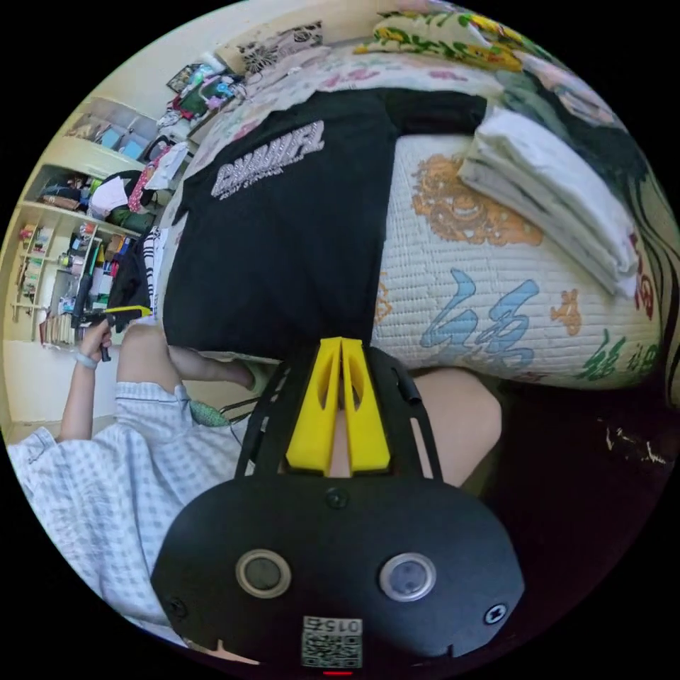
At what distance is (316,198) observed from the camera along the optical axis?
235 millimetres

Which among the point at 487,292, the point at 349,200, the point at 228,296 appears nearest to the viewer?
the point at 487,292

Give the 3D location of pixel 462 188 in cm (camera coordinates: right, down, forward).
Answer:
(15.0, -18.7, 16.5)

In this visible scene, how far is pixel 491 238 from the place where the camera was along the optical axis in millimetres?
157

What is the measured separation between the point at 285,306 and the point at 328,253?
0.290ft

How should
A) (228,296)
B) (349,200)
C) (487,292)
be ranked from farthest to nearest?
(228,296) → (349,200) → (487,292)

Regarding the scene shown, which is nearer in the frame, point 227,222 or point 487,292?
point 487,292

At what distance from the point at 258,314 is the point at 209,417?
8.60 inches

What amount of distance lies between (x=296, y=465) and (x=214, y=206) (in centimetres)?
52.6

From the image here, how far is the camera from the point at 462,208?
0.168 metres

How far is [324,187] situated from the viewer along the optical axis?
231mm

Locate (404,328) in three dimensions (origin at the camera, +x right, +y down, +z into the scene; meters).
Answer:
(0.071, -0.017, 0.203)

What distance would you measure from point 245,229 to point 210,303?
0.147 m

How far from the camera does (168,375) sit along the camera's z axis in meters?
0.348

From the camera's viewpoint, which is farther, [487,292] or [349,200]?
[349,200]

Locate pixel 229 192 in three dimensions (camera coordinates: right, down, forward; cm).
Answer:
(-23.5, -33.0, 32.0)

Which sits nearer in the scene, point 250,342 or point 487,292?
point 487,292

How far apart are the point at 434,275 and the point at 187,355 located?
1.951 feet

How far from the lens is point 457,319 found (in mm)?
177

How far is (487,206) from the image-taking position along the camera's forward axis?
0.156m

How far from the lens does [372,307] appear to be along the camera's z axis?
20.9 centimetres

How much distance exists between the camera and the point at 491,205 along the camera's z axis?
15.4cm

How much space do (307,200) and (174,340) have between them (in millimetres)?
440
